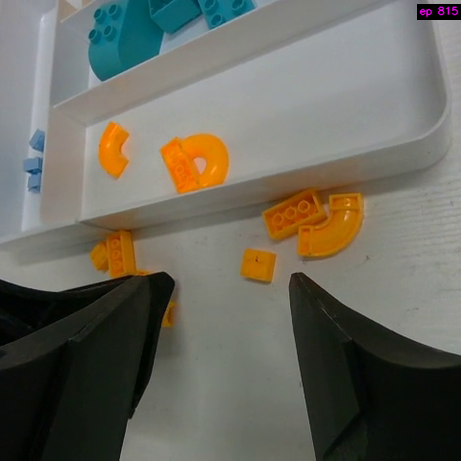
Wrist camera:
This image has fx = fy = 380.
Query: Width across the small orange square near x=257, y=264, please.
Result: 0.018 m.
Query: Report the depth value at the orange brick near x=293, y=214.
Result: 0.207 m.
